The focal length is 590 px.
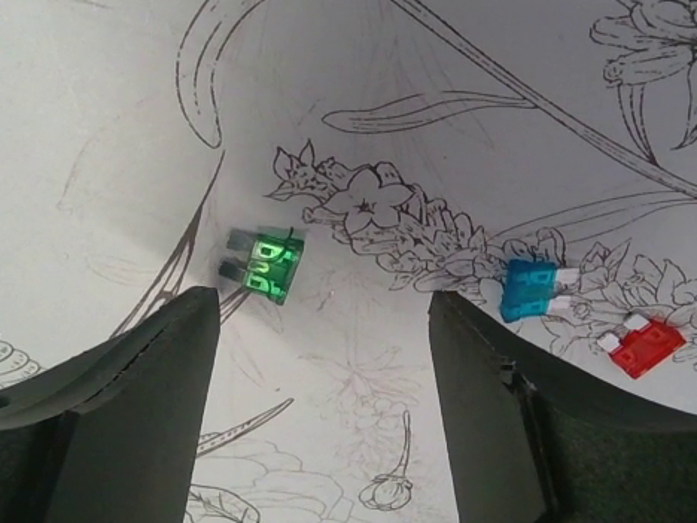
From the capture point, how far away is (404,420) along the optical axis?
0.631 feet

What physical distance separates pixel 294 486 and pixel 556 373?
14.2cm

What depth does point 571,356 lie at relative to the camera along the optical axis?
17.9 cm

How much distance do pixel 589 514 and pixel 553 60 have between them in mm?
95

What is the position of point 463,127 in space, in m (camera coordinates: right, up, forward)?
(0.026, 0.030, 0.132)

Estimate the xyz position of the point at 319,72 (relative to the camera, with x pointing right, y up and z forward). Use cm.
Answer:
(-0.6, 4.0, 12.3)

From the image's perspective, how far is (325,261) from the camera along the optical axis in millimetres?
152

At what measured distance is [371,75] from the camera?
12.4cm

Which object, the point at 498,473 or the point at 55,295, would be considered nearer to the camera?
the point at 498,473

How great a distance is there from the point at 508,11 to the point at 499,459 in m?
0.09

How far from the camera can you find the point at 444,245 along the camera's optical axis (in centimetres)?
15.1

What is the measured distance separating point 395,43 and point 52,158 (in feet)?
0.27

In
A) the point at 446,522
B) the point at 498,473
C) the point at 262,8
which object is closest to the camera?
the point at 498,473

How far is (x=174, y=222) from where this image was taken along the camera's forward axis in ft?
0.47

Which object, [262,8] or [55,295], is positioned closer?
[262,8]

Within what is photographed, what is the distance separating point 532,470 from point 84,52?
0.11 metres

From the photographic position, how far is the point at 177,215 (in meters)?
0.14

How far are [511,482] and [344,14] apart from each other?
9.0 cm

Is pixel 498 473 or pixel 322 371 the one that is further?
pixel 322 371

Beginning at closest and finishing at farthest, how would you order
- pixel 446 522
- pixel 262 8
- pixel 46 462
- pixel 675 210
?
pixel 46 462 < pixel 262 8 < pixel 675 210 < pixel 446 522

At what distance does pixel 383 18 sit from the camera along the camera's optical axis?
0.12 metres

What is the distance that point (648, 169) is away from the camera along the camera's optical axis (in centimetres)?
14.1

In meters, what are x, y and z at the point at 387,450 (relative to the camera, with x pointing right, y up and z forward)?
(0.013, -0.064, 0.201)
